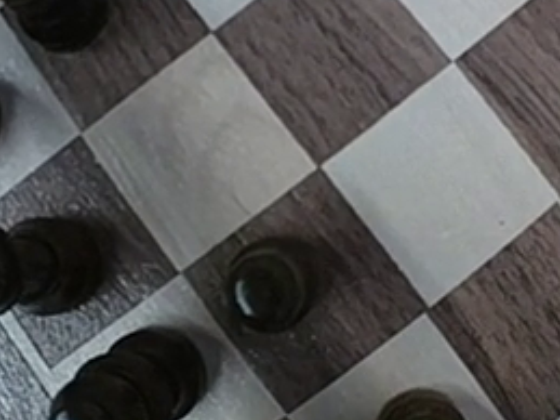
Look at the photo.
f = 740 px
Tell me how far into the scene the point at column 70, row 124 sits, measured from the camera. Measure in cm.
12.8
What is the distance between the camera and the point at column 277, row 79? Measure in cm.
12.6
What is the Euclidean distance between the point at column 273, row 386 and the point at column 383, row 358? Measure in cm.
1.9
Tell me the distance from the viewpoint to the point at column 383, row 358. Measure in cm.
12.3
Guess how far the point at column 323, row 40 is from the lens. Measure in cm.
12.6
